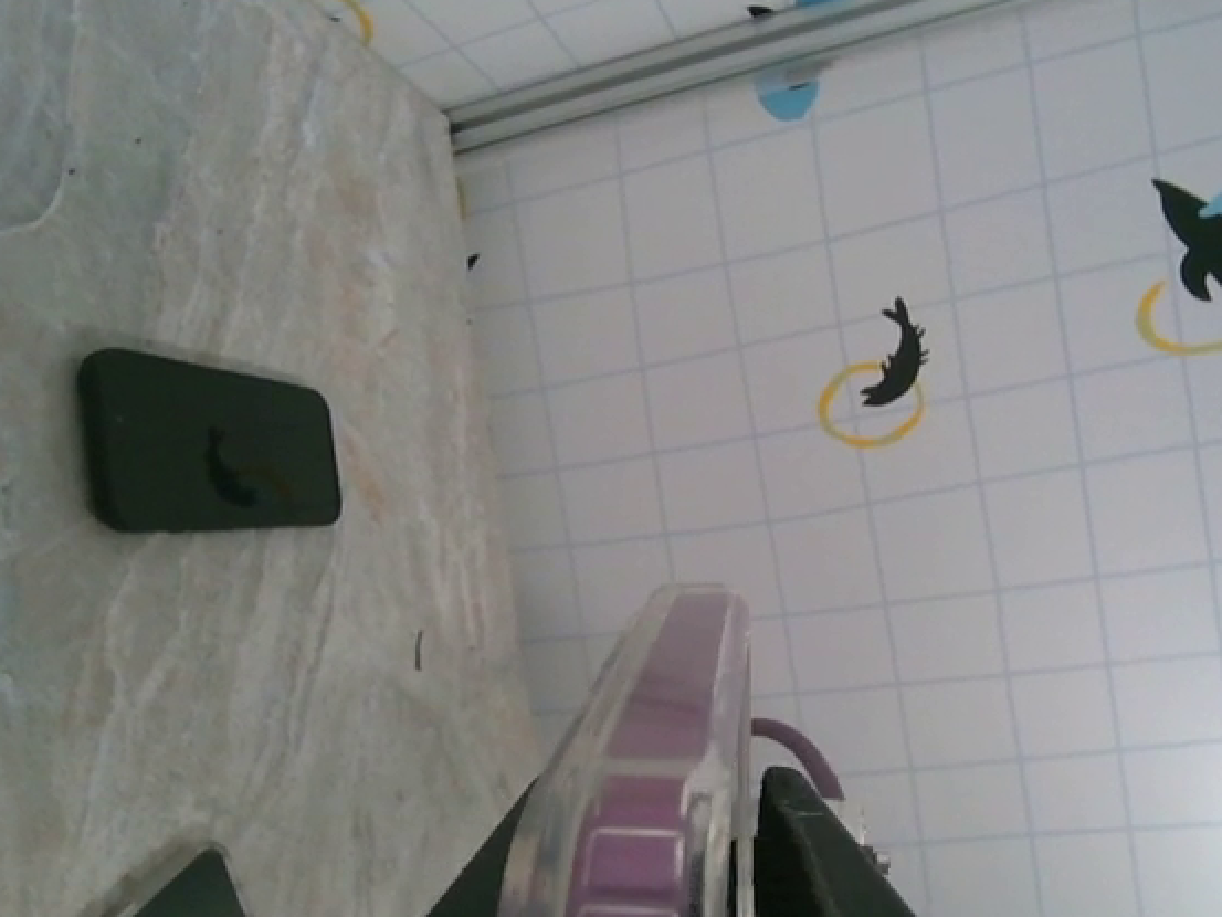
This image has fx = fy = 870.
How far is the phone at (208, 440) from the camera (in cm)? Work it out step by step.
True span: about 7.3 cm
Opposite edges: (208, 367), (208, 529)
Apparent span = 529 - 367 = 162 px
Depth = focal length * true span / apparent span = 870 * 7.3 / 162 = 39.2 cm
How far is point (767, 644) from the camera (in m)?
0.711
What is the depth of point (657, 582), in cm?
73.2
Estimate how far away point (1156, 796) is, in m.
0.645
